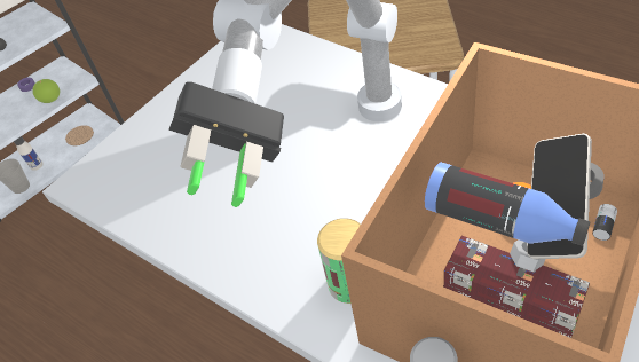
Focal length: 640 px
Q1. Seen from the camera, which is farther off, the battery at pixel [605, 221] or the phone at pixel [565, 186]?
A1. battery

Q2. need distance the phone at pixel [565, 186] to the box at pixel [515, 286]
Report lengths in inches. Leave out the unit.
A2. 5.5

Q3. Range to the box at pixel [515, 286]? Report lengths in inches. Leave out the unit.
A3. 31.2

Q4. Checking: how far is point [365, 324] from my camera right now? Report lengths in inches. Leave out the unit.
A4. 32.2

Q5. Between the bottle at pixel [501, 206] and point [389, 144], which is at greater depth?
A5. point [389, 144]

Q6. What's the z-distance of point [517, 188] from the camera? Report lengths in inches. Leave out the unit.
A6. 29.3

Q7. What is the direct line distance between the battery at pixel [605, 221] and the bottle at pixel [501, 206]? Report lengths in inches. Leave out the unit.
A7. 10.6

